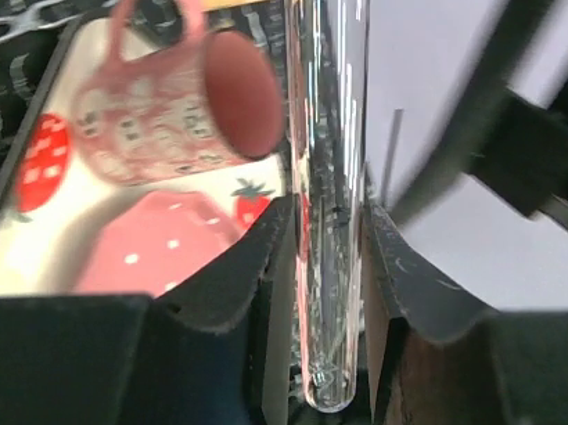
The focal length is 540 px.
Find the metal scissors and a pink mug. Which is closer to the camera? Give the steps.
Metal scissors: at (24, 22), depth: about 34.7 cm
Pink mug: at (193, 107), depth: about 31.1 cm
Depths: 31.1 < 34.7
Closer to the camera: pink mug
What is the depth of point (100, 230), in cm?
34.6
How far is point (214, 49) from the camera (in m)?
0.34
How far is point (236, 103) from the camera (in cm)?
36.4
